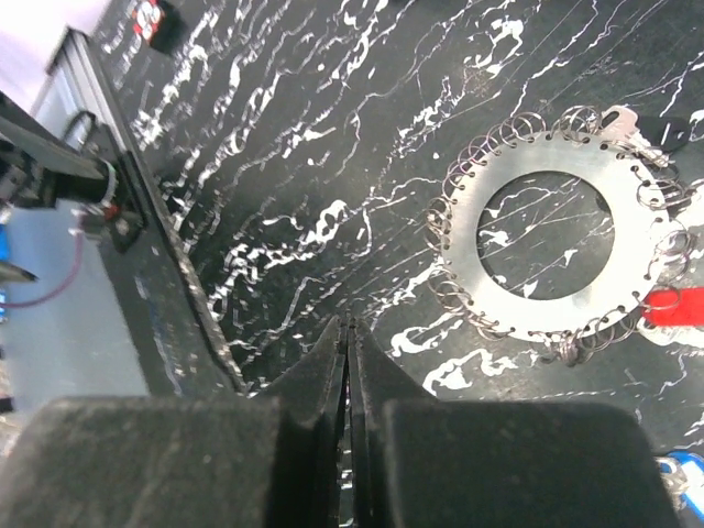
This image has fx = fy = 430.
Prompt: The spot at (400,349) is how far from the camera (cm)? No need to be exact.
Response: 35 cm

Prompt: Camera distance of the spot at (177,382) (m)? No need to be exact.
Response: 0.50 m

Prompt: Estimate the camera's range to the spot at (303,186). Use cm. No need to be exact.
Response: 41 cm

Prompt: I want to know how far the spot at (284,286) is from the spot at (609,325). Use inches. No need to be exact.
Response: 11 in

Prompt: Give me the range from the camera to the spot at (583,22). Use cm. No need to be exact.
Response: 28 cm

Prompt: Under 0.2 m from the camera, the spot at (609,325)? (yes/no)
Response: No

